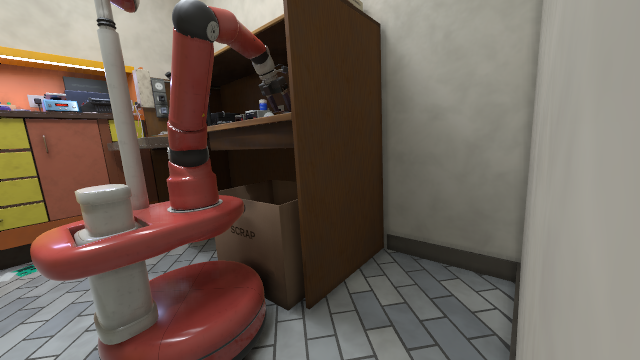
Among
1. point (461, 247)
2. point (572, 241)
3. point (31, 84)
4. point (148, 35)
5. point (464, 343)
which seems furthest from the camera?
point (148, 35)

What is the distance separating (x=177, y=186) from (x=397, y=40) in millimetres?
1161

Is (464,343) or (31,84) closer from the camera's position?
(464,343)

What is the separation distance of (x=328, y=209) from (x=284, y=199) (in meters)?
0.509

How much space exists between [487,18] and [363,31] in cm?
48.6

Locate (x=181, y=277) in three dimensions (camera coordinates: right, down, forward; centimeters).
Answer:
(-51.4, 36.2, 89.9)

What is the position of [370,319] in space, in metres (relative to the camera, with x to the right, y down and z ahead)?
(0.181, 0.499, 0.867)

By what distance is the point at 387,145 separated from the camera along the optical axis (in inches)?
51.33

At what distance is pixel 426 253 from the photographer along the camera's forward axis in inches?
49.23

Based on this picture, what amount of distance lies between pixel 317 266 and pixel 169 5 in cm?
277.9

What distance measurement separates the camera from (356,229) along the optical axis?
1.166 metres

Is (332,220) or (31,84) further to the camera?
(31,84)

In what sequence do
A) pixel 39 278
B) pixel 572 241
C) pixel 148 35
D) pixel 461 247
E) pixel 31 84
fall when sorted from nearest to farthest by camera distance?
pixel 572 241 < pixel 461 247 < pixel 39 278 < pixel 31 84 < pixel 148 35

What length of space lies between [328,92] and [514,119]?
0.736 m

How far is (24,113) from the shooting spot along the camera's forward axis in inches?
53.80

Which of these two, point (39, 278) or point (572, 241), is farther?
point (39, 278)

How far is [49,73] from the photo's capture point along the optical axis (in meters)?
1.734

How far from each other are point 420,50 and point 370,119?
37.8cm

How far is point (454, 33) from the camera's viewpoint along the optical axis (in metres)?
1.030

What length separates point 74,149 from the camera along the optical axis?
1541mm

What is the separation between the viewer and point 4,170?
133.8 centimetres

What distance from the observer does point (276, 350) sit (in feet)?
2.496

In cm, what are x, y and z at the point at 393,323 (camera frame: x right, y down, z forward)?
(25.5, 49.8, 84.2)
